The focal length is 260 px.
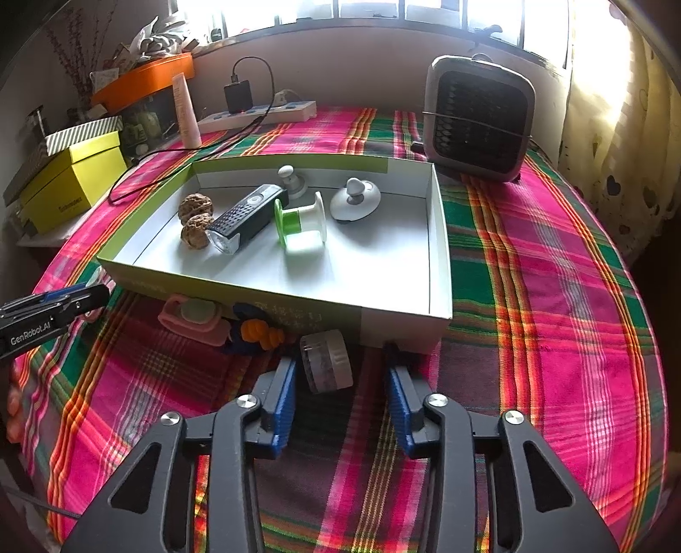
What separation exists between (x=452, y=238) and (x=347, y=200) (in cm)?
8.3

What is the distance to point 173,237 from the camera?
0.644 feet

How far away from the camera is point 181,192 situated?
0.222 meters

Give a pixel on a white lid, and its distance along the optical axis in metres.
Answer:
(325,361), 0.105 metres

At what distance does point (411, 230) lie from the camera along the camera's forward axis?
0.184 meters

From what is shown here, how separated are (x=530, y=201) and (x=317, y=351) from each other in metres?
0.276

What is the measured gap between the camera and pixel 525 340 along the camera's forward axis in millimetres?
125

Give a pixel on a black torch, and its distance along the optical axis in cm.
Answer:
(244, 216), 16.8 cm

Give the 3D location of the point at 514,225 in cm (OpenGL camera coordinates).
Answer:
(15.7, 5.4, -19.1)

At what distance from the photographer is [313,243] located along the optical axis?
0.588 feet

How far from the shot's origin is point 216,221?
0.547 ft

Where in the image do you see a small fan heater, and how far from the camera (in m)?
(478, 116), 0.191 m

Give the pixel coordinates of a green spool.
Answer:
(295, 224)

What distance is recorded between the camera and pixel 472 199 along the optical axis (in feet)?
0.704

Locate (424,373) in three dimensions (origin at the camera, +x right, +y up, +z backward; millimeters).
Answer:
(43, -44, -120)

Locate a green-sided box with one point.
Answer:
[438,238]

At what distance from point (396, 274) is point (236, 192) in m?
0.176

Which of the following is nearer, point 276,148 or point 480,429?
point 480,429

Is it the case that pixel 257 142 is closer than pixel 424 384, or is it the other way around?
pixel 424 384

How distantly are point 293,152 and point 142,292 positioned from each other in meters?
0.233

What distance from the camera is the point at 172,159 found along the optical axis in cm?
34.3

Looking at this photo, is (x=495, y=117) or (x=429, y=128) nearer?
(x=495, y=117)
